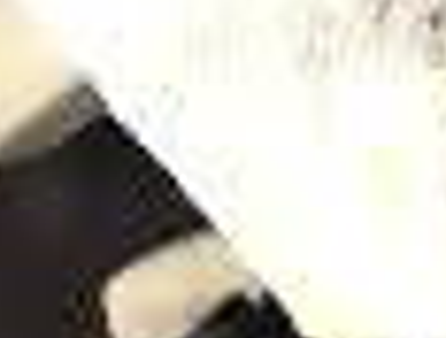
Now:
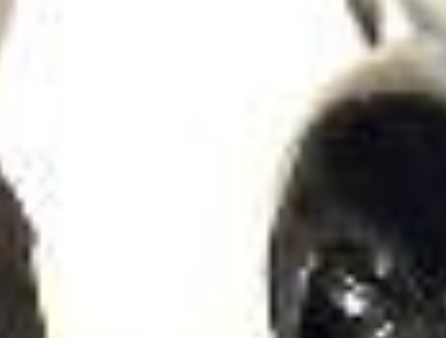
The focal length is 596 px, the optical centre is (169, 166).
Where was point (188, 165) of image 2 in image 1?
out of view
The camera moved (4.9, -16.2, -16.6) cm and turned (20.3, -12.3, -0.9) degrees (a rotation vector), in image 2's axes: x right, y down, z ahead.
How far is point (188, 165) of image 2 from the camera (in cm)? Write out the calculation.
Match in image 1: out of view, so can't triangulate
Depth: about 46.5 cm
